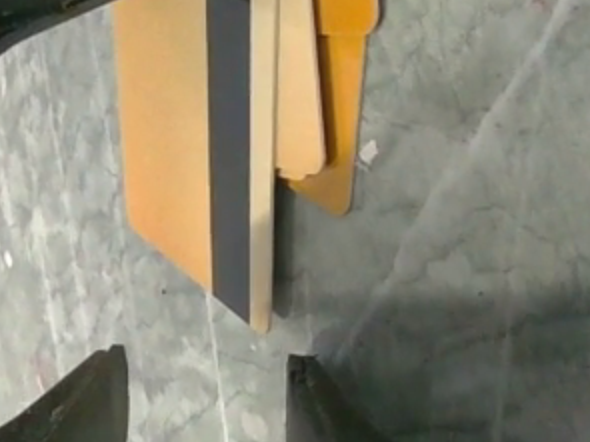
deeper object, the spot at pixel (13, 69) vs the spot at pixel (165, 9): spot at pixel (13, 69)
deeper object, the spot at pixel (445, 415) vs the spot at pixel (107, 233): spot at pixel (107, 233)
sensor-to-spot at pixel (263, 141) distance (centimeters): 13.7
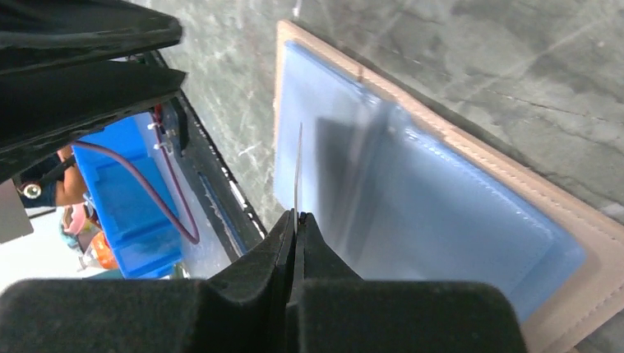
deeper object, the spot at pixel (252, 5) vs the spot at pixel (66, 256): spot at pixel (66, 256)
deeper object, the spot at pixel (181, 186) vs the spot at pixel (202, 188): spot at pixel (181, 186)
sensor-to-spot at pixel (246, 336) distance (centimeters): 4.9
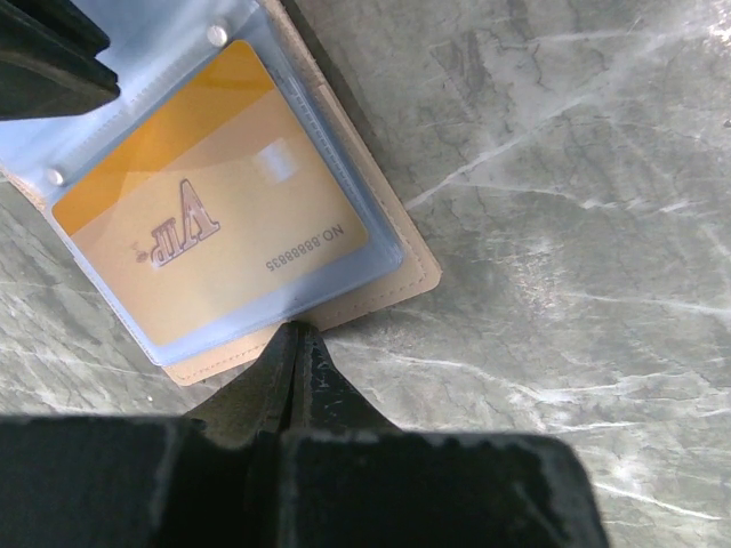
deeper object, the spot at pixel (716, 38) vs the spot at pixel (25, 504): spot at pixel (716, 38)
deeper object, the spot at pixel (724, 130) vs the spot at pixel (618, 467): spot at pixel (618, 467)
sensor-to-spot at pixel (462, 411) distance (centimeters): 15.5
